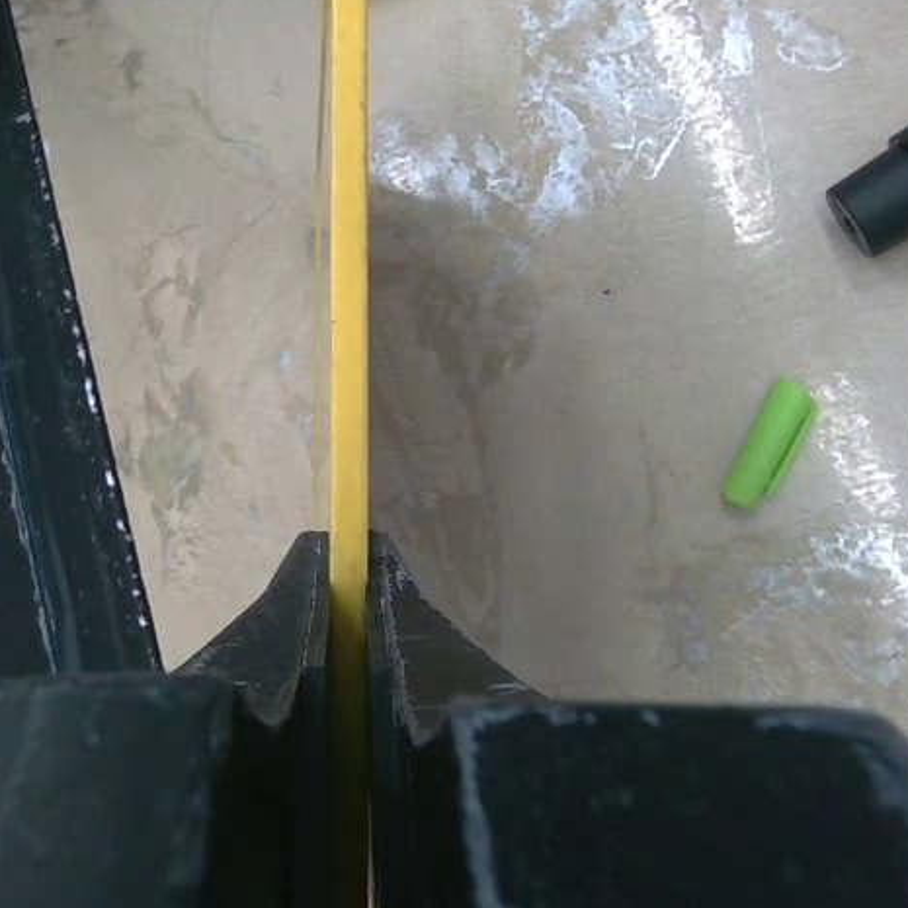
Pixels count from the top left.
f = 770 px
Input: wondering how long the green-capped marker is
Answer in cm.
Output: 4.1
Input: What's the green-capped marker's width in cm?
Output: 1.6
